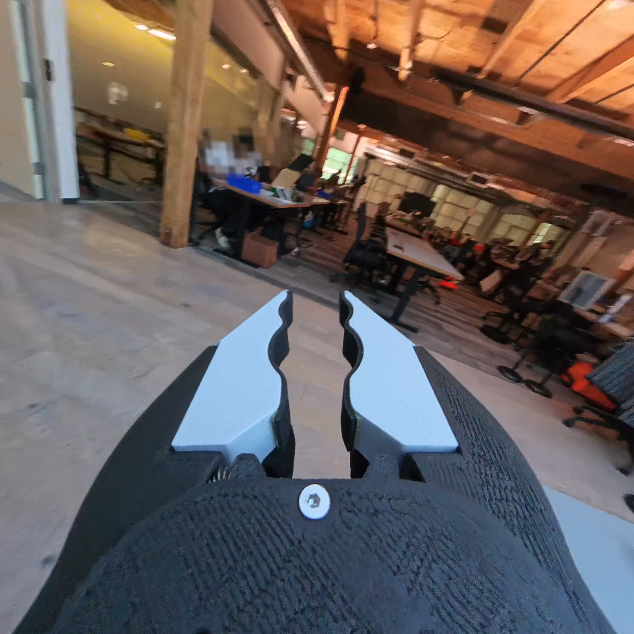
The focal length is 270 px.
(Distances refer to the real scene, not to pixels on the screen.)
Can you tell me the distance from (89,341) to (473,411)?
69.93 inches

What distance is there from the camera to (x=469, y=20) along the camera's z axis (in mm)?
3549

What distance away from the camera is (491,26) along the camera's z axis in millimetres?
3508

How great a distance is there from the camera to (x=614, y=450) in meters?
2.076

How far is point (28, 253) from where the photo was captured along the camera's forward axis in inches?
72.63

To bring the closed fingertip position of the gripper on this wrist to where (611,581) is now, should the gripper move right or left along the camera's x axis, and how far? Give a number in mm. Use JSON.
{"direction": "right", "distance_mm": 367}

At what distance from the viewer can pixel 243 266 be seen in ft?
9.564

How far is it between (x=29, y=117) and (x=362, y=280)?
3.737 metres

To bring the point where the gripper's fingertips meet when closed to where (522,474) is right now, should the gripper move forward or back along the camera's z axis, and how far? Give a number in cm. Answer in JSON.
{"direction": "back", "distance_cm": 9.5}

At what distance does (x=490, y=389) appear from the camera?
2.300 m

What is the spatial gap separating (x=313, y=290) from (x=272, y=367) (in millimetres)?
2913

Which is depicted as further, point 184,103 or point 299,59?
point 299,59

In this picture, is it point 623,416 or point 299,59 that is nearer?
point 623,416

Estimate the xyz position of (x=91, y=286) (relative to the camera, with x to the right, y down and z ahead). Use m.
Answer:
(-1.490, -0.202, 1.761)

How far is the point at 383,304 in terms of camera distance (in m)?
3.343

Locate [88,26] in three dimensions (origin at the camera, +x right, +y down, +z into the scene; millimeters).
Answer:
(-2169, -2765, 2530)

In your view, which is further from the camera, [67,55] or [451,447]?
[67,55]

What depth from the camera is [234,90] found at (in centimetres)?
426.4

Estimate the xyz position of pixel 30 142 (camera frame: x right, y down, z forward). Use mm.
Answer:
(-2702, -1644, 2506)

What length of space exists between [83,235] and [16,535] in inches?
95.12

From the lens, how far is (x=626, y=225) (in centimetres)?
453.7

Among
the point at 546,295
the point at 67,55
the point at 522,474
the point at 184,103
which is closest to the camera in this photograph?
the point at 522,474

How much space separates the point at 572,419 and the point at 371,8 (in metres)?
5.847

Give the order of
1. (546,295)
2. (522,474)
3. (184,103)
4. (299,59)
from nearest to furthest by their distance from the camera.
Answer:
(522,474) < (184,103) < (546,295) < (299,59)

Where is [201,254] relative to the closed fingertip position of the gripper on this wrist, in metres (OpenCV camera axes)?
(-1.233, -0.657, 2.696)

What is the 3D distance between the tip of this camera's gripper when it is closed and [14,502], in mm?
1210

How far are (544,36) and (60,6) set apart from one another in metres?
5.220
